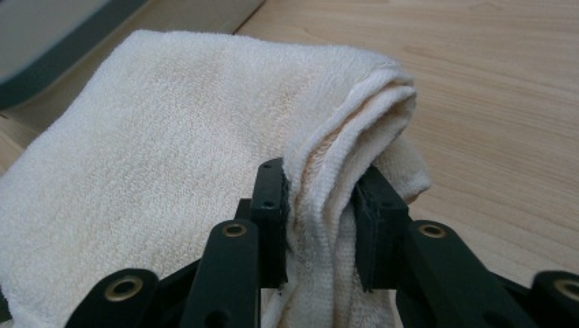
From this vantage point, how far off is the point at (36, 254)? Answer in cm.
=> 9.5
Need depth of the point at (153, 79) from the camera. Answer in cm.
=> 11.0
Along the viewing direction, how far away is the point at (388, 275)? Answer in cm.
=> 7.5
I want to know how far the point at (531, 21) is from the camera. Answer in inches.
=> 7.9
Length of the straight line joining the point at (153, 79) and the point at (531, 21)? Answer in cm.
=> 24.3
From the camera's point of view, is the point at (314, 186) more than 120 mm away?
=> No.
